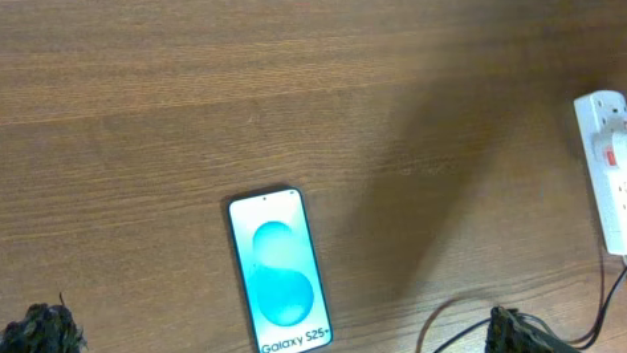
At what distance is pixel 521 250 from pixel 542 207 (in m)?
0.063

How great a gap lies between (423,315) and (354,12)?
1.136 ft

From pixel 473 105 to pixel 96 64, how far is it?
423mm

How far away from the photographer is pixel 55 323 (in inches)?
3.30

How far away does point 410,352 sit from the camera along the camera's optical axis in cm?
45.8

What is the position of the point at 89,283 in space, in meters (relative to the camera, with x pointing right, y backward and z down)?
(-0.200, -0.370, 0.095)

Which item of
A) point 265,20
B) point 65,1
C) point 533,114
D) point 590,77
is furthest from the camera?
point 590,77

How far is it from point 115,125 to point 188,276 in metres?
0.159

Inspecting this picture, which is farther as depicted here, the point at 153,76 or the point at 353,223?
the point at 353,223

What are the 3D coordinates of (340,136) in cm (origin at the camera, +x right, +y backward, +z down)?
(2.8, -46.9, -4.4)

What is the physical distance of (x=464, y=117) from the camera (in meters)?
0.525

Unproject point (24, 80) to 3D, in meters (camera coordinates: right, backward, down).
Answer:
(-0.265, -0.378, -0.088)

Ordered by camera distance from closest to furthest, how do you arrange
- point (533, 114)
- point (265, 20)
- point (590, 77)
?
point (265, 20) < point (533, 114) < point (590, 77)

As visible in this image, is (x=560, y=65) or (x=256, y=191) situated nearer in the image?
(x=256, y=191)

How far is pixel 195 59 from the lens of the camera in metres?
0.431

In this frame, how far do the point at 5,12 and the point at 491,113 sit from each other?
0.530 metres

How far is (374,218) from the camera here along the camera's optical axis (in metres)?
0.467

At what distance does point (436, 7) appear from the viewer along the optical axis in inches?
21.15

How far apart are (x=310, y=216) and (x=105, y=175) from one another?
0.203 metres

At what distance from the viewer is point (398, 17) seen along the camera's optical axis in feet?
1.694

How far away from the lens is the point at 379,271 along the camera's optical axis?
46.0 centimetres

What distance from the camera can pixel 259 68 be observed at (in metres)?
0.452

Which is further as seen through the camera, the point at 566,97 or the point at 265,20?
the point at 566,97
